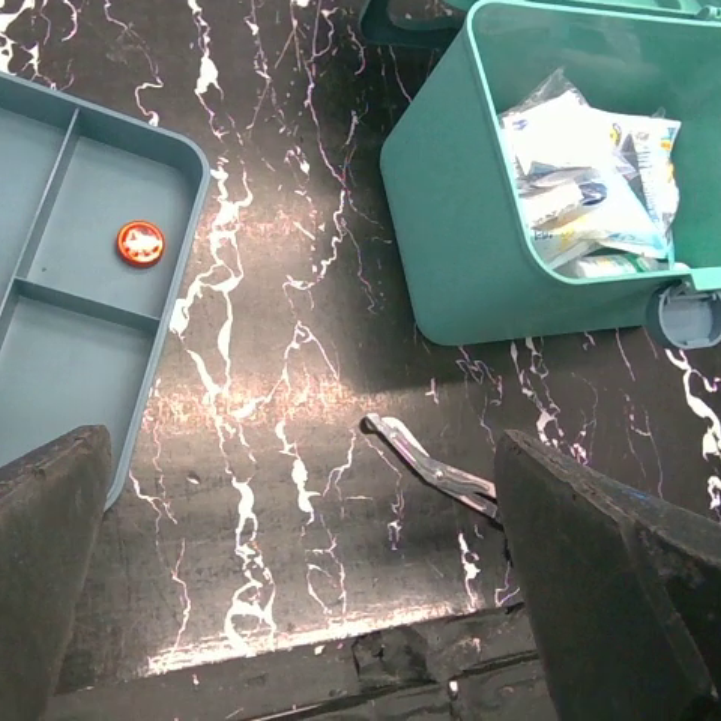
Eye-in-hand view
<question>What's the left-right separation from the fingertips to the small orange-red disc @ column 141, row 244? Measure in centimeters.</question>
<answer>left by 9.1</answer>
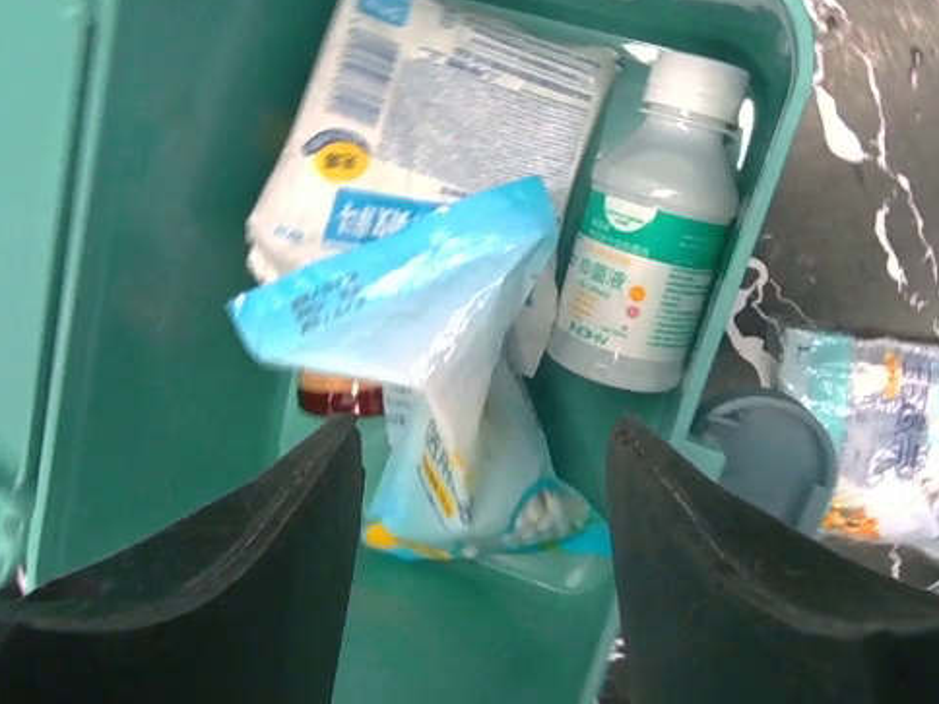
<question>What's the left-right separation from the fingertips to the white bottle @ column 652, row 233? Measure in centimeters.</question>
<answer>right by 4.9</answer>
